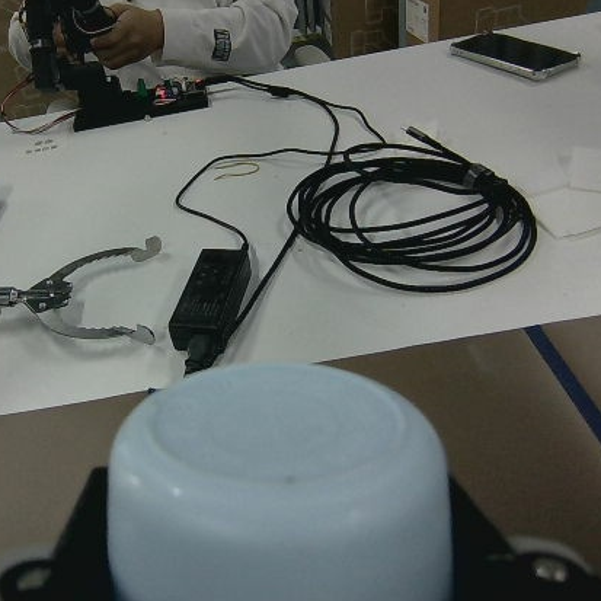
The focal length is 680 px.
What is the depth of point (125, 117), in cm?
97.4
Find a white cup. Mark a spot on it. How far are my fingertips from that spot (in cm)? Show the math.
Where the fingertips would meet: pixel (266, 496), depth ≈ 16.0 cm
White cup: pixel (269, 482), depth ≈ 11.4 cm
Ahead = object depth - fingertip depth = 11.4 - 16.0 = -4.6 cm
Right of the fingertips ≈ -0.3 cm
Down from the fingertips ≈ -1.9 cm
Distance = √(ahead² + right² + down²) = √((-4.6)² + (-0.3)² + (-1.9)²) = 5.0 cm
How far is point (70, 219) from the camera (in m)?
0.775
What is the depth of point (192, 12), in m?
1.208
